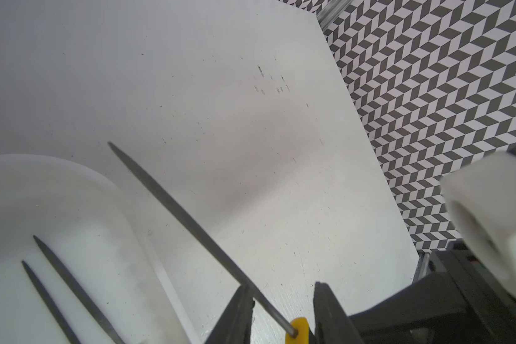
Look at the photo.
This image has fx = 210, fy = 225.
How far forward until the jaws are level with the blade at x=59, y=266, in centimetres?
roughly 4.8 cm
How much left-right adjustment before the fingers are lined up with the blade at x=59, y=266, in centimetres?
left: 16.0 cm
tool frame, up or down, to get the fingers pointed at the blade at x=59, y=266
down
